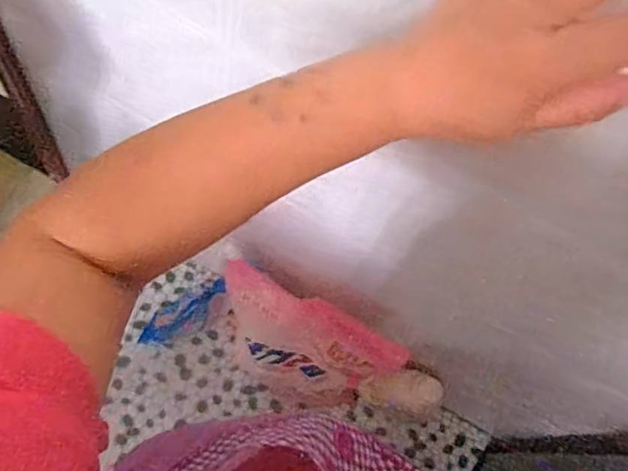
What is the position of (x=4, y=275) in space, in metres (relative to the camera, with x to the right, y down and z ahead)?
(-0.156, 0.020, 0.287)

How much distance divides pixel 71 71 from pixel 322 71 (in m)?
0.589

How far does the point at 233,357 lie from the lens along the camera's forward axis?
127.3 centimetres

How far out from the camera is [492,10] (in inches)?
10.06

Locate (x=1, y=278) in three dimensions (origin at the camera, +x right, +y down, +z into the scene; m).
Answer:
(-0.158, 0.021, 0.287)

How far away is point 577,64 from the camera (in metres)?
0.246

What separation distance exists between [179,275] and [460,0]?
117.5 cm

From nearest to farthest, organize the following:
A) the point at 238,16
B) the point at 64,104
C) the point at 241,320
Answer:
the point at 238,16 → the point at 64,104 → the point at 241,320

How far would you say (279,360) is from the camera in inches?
47.16

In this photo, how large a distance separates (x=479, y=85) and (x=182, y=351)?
1.140m

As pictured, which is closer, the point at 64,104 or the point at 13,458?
the point at 13,458

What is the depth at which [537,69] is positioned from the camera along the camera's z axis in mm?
256

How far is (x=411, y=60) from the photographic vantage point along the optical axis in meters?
0.281

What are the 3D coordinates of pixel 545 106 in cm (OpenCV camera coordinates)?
(10.2, -5.7, 26.0)

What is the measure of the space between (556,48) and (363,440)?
22.8 centimetres

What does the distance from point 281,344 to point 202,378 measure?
8.11 inches

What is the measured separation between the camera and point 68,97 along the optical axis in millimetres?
801

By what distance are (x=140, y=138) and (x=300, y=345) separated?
942mm

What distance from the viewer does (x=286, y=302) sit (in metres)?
1.235

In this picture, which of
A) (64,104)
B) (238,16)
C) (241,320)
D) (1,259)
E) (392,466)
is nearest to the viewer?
(1,259)

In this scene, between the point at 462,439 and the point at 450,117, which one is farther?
the point at 462,439

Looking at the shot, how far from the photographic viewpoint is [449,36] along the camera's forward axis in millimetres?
269

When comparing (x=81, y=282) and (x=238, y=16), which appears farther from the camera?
(x=238, y=16)
